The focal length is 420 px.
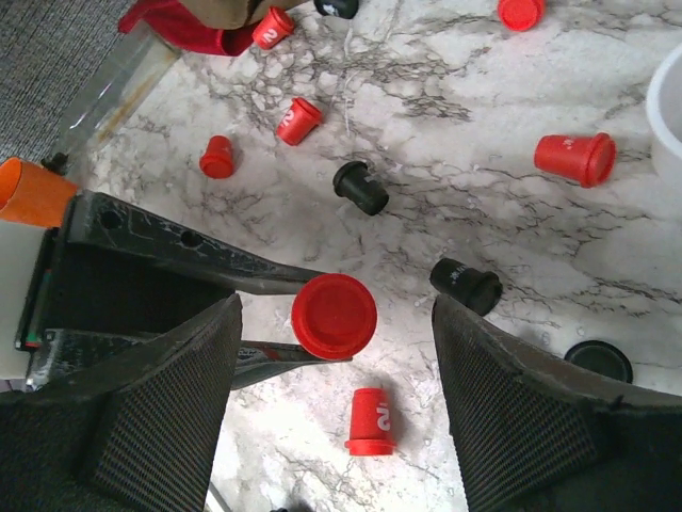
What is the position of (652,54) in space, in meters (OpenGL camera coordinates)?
(0.222, 0.146, -0.297)

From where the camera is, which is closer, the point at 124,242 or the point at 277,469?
the point at 124,242

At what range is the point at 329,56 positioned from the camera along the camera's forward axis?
452 millimetres

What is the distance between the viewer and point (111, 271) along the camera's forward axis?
175 millimetres

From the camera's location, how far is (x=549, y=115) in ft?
1.048

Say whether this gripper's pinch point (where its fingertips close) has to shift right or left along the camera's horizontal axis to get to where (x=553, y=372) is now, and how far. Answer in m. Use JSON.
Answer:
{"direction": "right", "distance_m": 0.047}

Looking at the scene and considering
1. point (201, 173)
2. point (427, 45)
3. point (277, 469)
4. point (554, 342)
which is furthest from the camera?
point (201, 173)

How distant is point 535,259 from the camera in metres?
0.293

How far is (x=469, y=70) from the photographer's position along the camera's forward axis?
1.197 ft

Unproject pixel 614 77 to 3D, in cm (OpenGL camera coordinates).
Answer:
(20.0, 13.3, -30.5)

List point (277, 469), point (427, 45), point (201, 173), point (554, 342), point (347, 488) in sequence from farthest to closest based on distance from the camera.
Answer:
1. point (201, 173)
2. point (427, 45)
3. point (277, 469)
4. point (347, 488)
5. point (554, 342)

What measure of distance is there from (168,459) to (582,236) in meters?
0.286

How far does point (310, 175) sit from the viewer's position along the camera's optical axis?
41.4cm

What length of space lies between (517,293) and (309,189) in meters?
0.215

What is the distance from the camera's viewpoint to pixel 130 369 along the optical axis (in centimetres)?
8.2

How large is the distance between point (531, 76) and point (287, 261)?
0.262 metres

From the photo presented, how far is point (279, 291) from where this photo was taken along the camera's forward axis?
21.8cm

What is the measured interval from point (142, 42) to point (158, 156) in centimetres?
20.5

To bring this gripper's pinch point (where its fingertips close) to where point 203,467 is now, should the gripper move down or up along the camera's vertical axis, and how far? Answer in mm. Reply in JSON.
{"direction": "down", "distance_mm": 36}

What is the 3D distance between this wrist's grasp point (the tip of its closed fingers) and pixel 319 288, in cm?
2.7

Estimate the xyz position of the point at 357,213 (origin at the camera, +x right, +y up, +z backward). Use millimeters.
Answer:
(13, 40, -375)

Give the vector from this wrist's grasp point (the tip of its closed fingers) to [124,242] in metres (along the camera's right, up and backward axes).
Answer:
(-0.081, 0.024, -0.016)

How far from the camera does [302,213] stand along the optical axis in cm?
40.4

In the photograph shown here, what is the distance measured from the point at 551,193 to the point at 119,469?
311 millimetres

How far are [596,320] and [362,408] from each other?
164 millimetres

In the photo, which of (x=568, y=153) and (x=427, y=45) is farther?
(x=427, y=45)

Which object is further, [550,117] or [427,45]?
[427,45]
